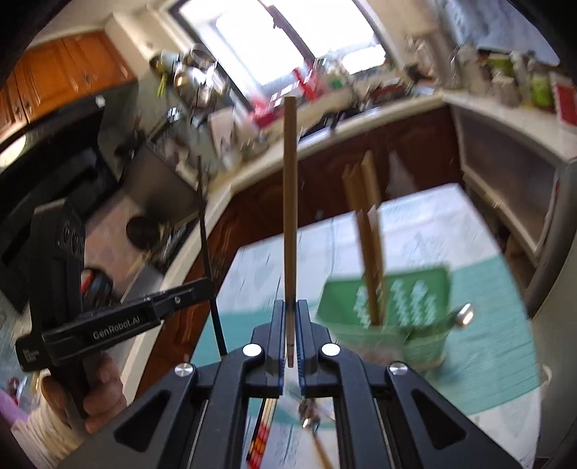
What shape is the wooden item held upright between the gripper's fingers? It is a long, thin, straight stick.
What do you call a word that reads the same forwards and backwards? A palindrome
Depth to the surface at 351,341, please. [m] 0.175 metres
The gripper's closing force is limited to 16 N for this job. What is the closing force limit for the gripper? The closing force limit is 16 N.
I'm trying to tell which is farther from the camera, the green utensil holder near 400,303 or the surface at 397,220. the surface at 397,220
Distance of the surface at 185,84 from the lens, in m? 0.781 metres
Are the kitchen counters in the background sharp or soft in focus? Slightly soft and blurry
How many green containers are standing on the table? There is one green container on the table.
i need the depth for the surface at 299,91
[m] 1.171 metres
